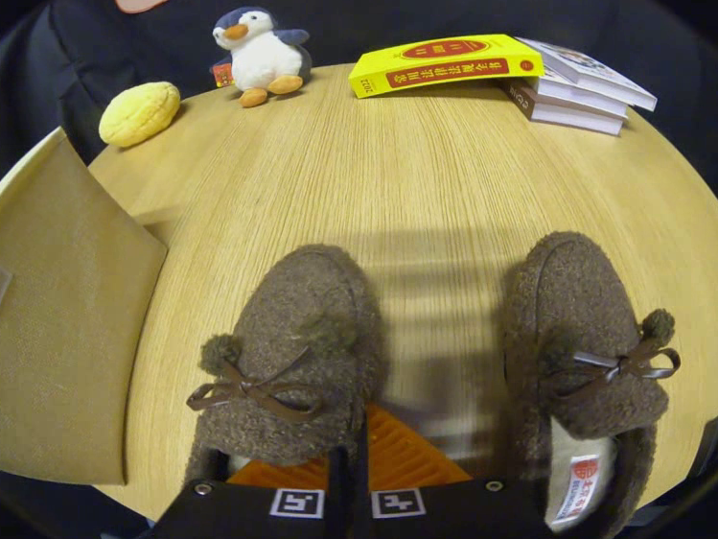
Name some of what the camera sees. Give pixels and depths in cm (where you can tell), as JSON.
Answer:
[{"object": "plush penguin", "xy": [260, 52], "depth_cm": 35.4}, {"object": "beige fabric box", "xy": [51, 335]}, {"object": "yellow book", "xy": [444, 63], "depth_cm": 30.3}, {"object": "brown fuzzy slipper", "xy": [290, 374], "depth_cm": 11.4}, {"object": "matching slipper", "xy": [583, 344]}]

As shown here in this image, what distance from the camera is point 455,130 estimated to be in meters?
0.30

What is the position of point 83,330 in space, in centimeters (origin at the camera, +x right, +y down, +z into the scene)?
(-18.5, 4.5, 14.7)

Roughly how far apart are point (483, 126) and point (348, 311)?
308mm

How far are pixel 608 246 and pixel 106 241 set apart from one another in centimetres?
39.3

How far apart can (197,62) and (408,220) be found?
0.81 meters

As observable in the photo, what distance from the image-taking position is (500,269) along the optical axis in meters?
0.20

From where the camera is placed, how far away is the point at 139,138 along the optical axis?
0.42m

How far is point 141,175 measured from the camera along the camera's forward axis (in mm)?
367

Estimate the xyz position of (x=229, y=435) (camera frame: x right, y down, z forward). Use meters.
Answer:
(-0.046, 0.068, 0.090)

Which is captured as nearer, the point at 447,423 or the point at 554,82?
the point at 447,423

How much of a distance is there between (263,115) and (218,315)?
0.35 meters

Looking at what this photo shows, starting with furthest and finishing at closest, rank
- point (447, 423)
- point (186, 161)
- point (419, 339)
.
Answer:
point (186, 161), point (419, 339), point (447, 423)

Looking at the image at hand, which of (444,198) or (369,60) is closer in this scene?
(444,198)

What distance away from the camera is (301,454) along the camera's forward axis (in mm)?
88

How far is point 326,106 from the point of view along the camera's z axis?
0.38 m

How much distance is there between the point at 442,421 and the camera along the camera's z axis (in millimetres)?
153

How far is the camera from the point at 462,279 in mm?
203
